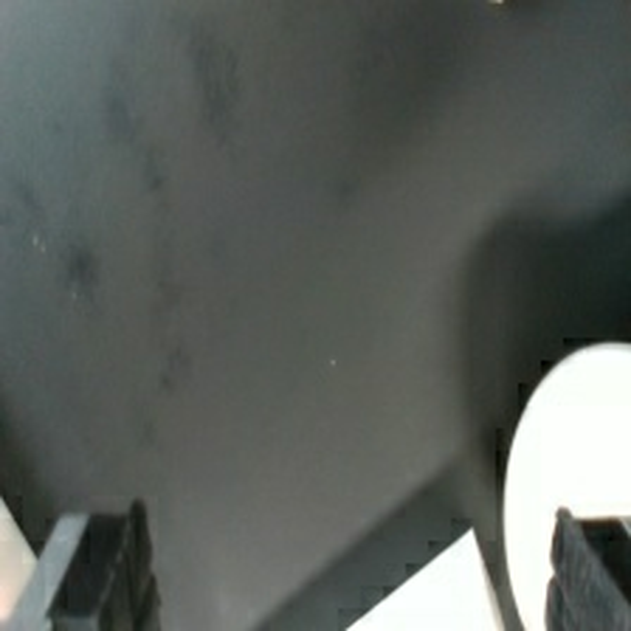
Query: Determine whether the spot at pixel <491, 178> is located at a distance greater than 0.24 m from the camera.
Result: no
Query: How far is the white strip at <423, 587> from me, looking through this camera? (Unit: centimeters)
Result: The camera is 16 cm from the white strip at <423, 587>.
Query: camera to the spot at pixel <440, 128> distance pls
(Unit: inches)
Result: The depth is 5 in.
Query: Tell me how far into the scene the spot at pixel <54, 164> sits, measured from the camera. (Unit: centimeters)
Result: Looks like 14 cm.
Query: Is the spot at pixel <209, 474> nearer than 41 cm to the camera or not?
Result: yes
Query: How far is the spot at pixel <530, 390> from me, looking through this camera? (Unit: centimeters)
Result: Roughly 15 cm.
